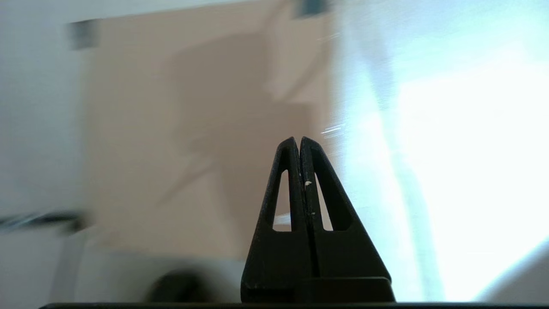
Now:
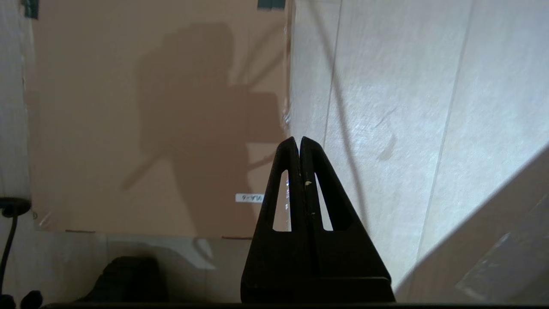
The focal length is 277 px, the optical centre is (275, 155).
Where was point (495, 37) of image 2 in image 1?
out of view
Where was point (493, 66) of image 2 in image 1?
out of view
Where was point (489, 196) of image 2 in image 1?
out of view
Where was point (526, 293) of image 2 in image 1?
out of view
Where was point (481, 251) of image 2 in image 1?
out of view
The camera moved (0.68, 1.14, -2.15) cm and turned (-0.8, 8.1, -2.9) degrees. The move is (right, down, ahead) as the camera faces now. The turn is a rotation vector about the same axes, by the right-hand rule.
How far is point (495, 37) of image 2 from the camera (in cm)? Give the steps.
Same point in image 1: out of view, so can't triangulate
Depth ≈ 42.4 cm
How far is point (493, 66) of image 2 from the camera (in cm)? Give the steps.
Same point in image 1: out of view, so can't triangulate
Depth ≈ 43.3 cm
